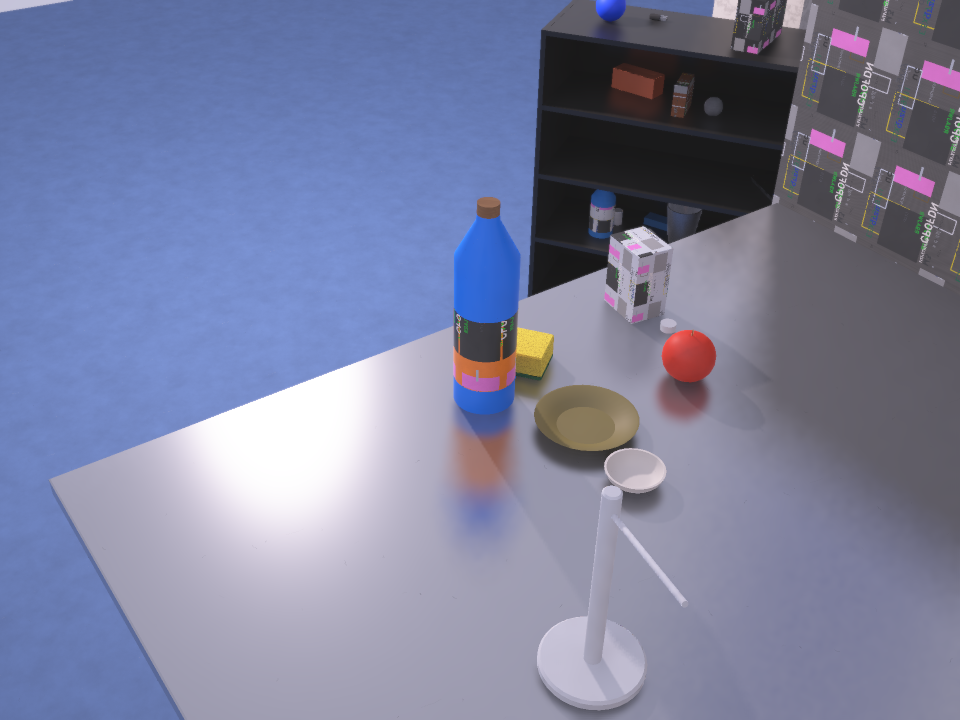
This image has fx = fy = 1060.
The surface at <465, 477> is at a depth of 1.39 metres.
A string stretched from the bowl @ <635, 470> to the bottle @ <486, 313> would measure 0.29 metres.
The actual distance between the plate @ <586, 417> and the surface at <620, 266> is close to 0.30 metres.
